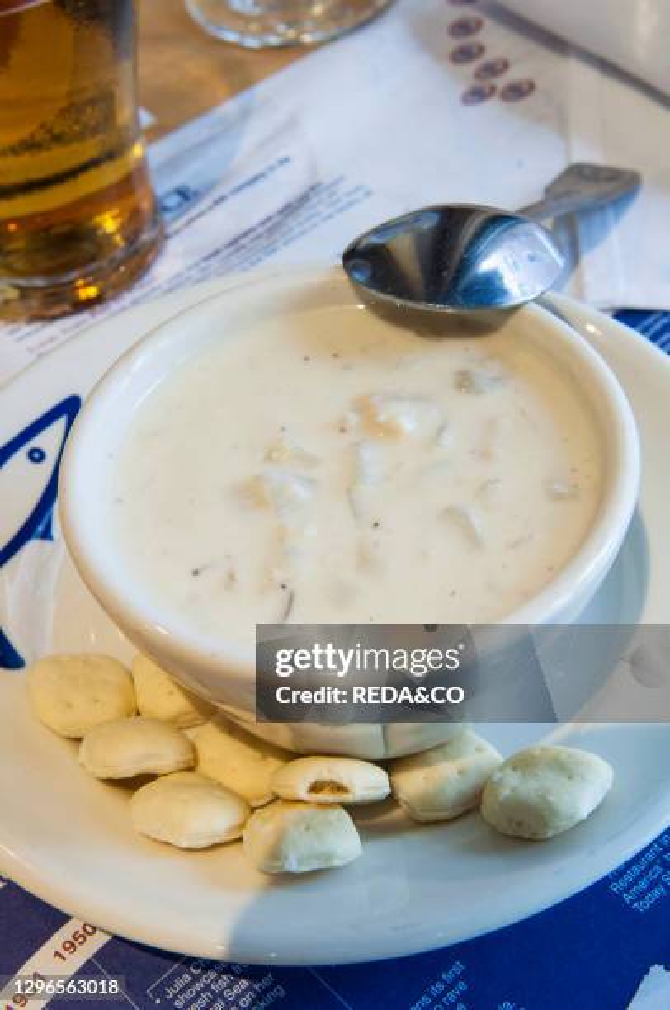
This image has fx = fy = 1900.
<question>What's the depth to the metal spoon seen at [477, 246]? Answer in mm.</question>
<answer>The camera is 451 mm from the metal spoon seen at [477, 246].</answer>
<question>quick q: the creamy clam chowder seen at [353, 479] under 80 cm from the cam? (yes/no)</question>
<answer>yes</answer>
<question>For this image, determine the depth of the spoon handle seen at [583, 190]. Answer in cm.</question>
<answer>Looks like 55.5 cm.</answer>
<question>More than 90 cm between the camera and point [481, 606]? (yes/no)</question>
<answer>no</answer>
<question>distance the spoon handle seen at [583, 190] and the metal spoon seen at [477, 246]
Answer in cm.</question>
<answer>Close to 11.6 cm.</answer>
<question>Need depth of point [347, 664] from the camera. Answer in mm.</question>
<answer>Its depth is about 373 mm.</answer>
